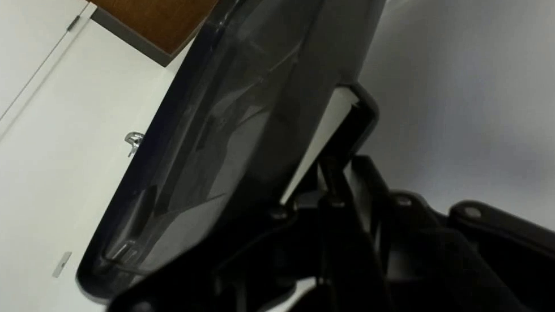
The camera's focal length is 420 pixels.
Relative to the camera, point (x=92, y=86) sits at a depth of 270 cm.
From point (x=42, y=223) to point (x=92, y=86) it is 93 cm.
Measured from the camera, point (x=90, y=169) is 254 cm away.
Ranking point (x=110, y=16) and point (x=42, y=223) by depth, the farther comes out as point (x=110, y=16).
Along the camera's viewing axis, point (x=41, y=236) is 228 cm out.
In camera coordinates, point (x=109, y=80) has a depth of 278 cm.
